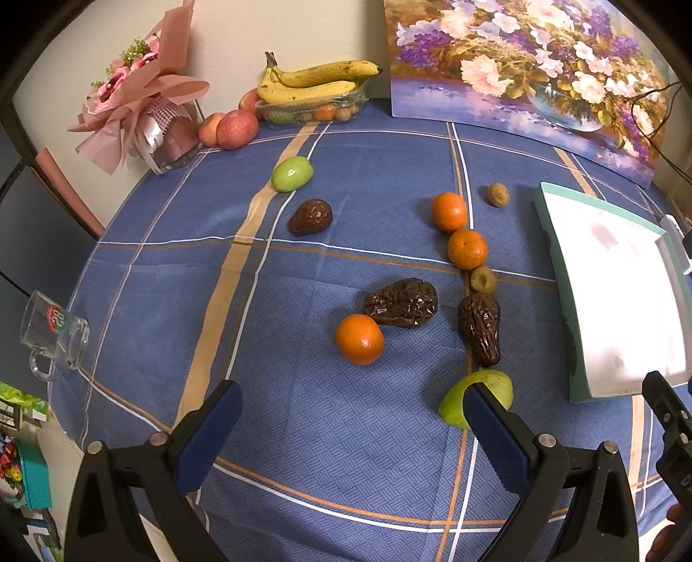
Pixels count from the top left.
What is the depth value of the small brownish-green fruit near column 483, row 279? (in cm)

approx. 19.3 centimetres

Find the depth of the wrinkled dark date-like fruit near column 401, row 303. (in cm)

approx. 18.5 centimetres

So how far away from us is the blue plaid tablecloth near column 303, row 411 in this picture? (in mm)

approx. 181 millimetres

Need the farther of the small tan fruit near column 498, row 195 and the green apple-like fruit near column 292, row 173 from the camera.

the green apple-like fruit

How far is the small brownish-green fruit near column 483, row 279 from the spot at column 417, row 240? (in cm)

approx. 7.3 centimetres

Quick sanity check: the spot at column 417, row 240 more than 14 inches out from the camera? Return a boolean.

false

